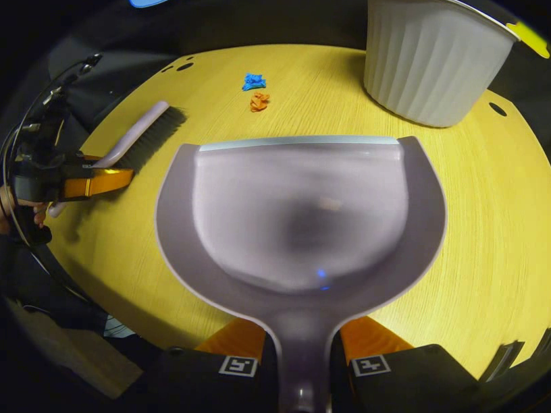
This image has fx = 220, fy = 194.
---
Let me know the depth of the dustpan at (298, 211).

17.1cm.

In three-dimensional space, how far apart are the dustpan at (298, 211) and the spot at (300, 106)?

20.9cm.

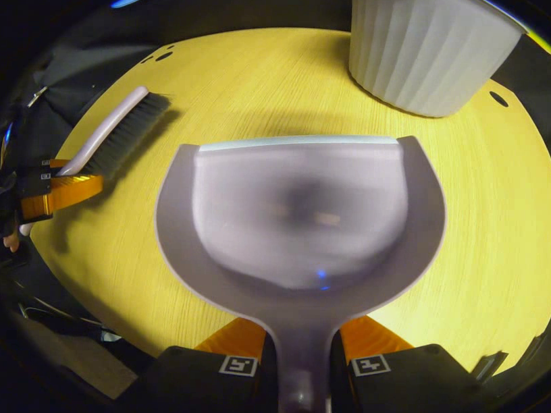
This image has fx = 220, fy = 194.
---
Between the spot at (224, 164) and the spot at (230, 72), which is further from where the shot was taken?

The spot at (230, 72).

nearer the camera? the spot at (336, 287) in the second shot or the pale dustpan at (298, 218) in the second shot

The spot at (336, 287) in the second shot.

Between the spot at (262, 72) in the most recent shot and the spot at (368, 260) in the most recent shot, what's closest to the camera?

The spot at (368, 260) in the most recent shot.

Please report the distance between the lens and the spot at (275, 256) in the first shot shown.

16.1cm.

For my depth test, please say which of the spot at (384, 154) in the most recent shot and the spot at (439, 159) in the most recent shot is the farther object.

The spot at (439, 159) in the most recent shot.

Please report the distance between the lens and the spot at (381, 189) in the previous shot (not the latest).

15.9cm.

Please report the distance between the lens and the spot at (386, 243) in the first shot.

14.5cm.

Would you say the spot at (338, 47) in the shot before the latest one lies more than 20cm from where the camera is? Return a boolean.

True

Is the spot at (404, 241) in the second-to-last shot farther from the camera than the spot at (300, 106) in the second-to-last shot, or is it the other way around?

The spot at (300, 106) in the second-to-last shot.

